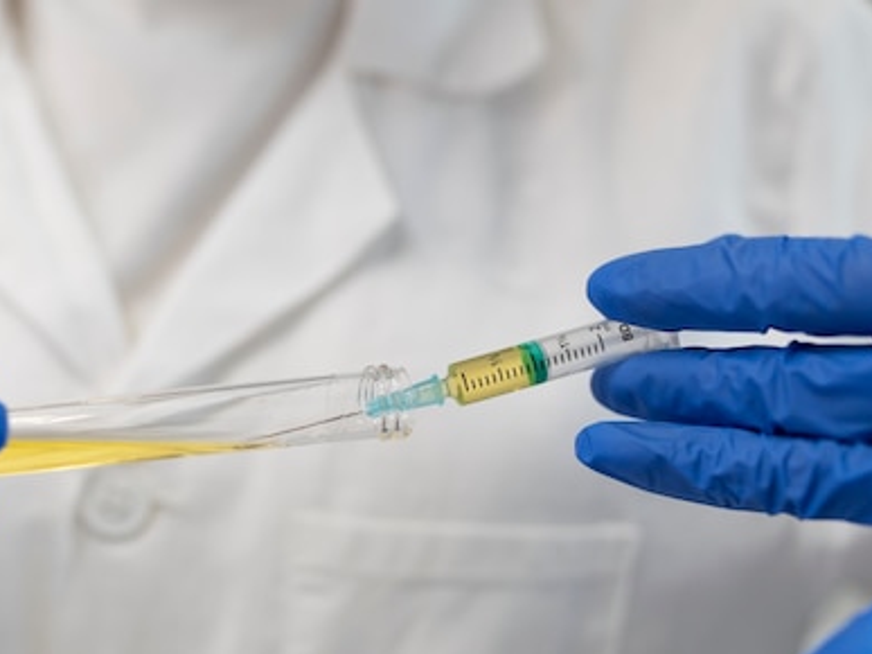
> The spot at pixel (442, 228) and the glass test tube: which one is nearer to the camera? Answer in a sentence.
Between the spot at pixel (442, 228) and the glass test tube, the one closer to the camera is the glass test tube.
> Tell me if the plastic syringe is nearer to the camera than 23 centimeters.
No.
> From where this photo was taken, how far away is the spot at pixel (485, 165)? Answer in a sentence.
From the lens, the spot at pixel (485, 165) is about 56.5 centimeters away.
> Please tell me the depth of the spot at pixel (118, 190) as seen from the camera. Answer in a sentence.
Seen from the camera, the spot at pixel (118, 190) lies at a depth of 56.2 centimeters.
